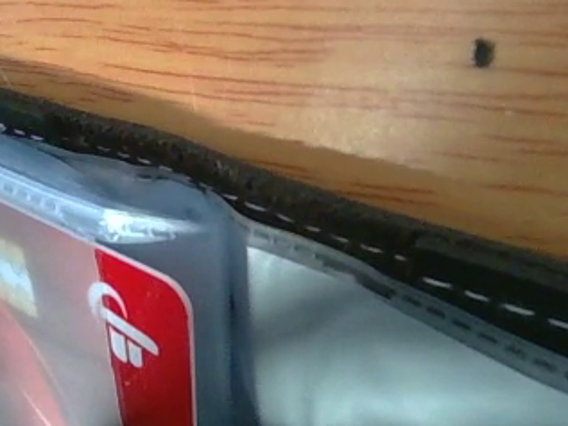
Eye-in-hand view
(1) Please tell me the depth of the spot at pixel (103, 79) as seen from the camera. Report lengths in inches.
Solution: 2.9 inches
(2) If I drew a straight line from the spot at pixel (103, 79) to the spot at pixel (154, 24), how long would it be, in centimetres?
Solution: 1.1 centimetres
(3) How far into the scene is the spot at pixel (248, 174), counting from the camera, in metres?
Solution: 0.067 metres
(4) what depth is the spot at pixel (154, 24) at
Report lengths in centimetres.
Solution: 6.6 centimetres
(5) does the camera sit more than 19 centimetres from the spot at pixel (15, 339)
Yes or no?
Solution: No
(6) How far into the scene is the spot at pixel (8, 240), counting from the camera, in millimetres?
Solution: 76 millimetres
